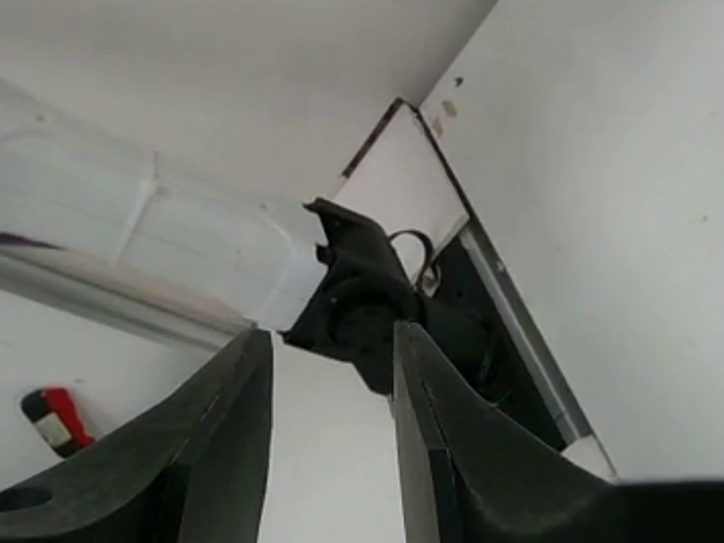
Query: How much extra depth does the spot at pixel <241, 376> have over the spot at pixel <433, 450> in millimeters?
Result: 27
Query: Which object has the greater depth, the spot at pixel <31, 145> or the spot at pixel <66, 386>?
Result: spot at pixel <66, 386>
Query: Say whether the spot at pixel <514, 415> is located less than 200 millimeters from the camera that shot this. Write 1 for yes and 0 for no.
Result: 0
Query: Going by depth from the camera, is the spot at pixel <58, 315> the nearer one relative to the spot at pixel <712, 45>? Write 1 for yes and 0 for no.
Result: 0
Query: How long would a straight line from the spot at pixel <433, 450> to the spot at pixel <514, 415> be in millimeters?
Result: 400
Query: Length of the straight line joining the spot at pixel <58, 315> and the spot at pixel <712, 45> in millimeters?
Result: 697
